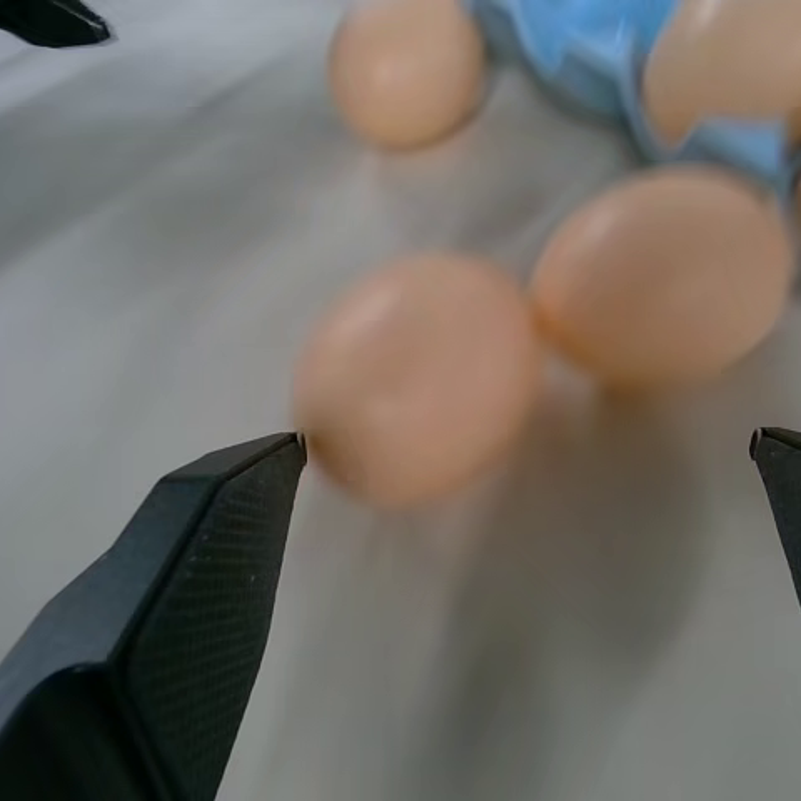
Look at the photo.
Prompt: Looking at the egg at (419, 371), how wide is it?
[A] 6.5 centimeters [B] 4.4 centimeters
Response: B

